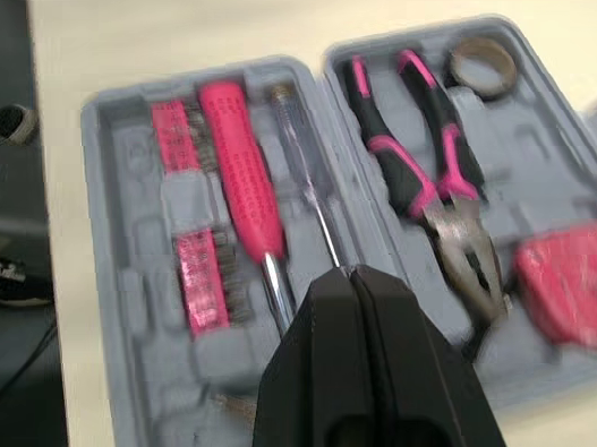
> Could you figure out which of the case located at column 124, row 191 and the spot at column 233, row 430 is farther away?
The case located at column 124, row 191
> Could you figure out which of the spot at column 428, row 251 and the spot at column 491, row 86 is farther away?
The spot at column 491, row 86
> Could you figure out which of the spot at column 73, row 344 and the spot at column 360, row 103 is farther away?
The spot at column 360, row 103
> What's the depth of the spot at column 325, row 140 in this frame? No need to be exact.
22 cm
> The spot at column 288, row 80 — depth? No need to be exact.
24 cm
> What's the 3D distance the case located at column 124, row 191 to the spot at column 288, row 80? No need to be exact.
10 cm
